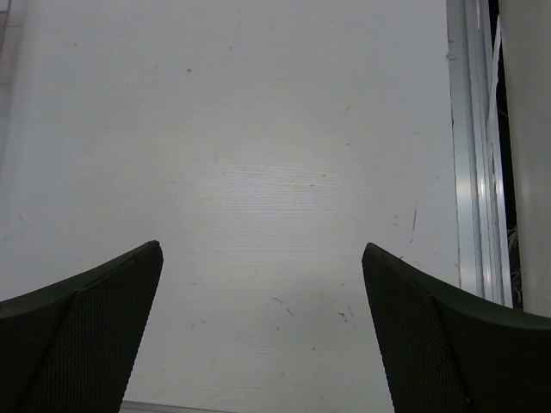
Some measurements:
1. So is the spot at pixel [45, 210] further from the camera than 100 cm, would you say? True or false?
False
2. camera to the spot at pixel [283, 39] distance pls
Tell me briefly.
That's 51.7 cm.
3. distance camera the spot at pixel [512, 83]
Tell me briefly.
The depth is 46.6 cm.
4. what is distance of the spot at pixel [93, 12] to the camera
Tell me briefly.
Depth: 56.4 cm.
